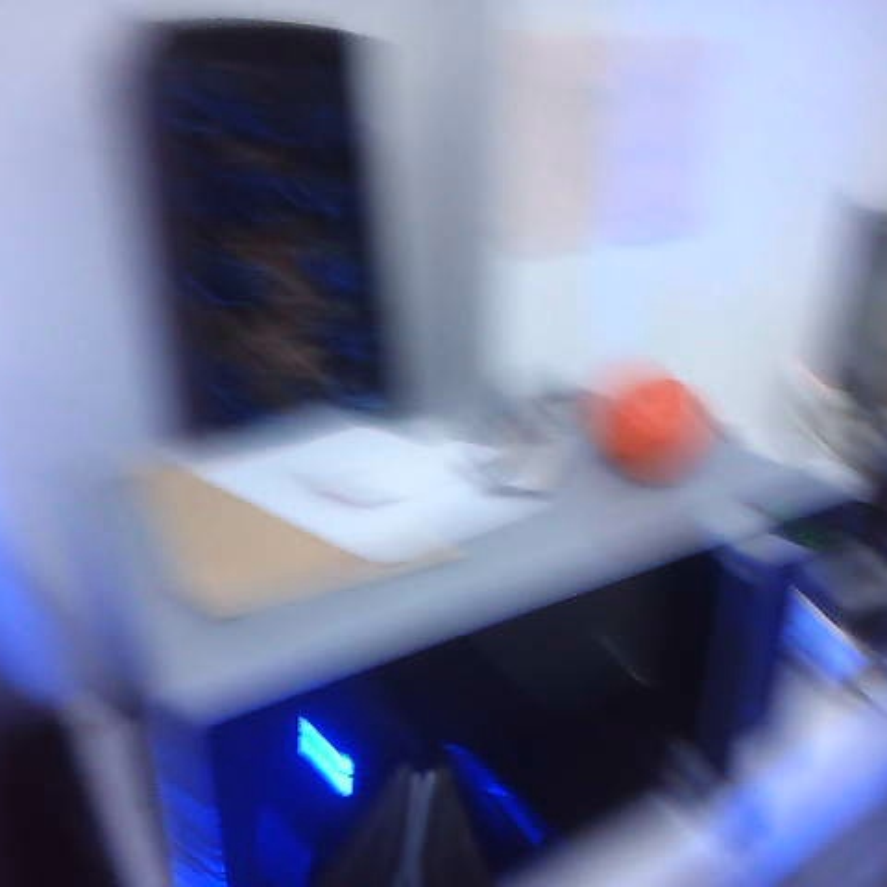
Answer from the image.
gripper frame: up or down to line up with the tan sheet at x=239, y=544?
down

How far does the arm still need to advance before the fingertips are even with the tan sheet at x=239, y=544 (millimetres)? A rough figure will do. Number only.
341

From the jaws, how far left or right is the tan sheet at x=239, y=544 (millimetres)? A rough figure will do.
left: 151

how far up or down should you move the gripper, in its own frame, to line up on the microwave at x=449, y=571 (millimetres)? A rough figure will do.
down: 211

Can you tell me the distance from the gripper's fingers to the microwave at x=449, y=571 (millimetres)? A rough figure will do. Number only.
377

